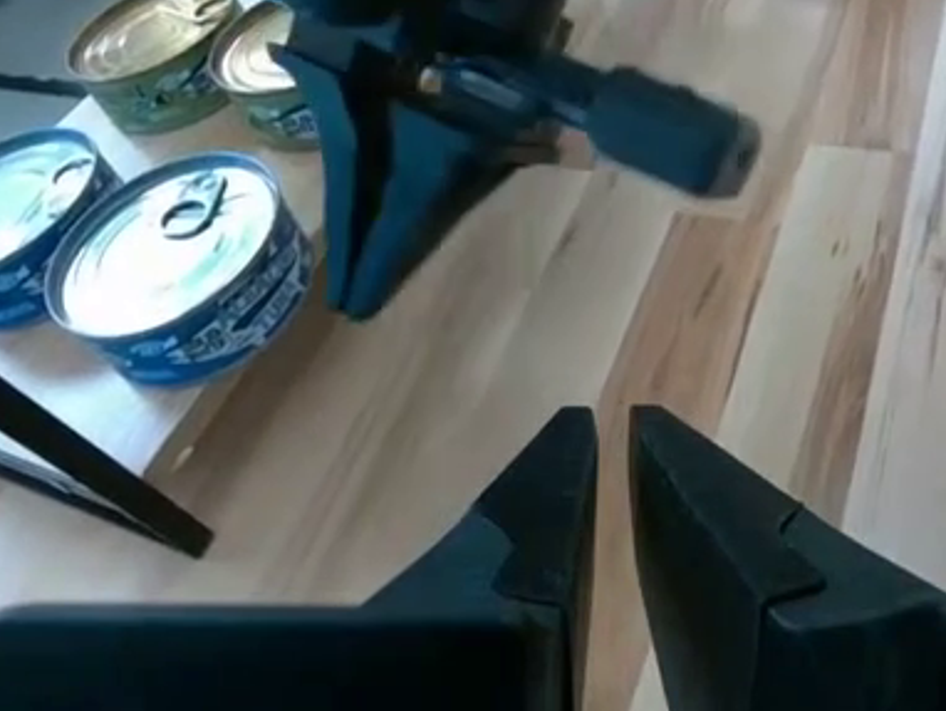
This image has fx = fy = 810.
Input: Are my fingertips within 10 centimetres of the gold-lidded tin at (139, 50)?
Output: No
Input: For alignment with the blue-sided tin at (184, 261), is a rightward move of the end effector required?
Output: No
Input: would 30 centimetres of forward travel leave the gripper short of the blue-sided tin at (184, 261)
Output: No
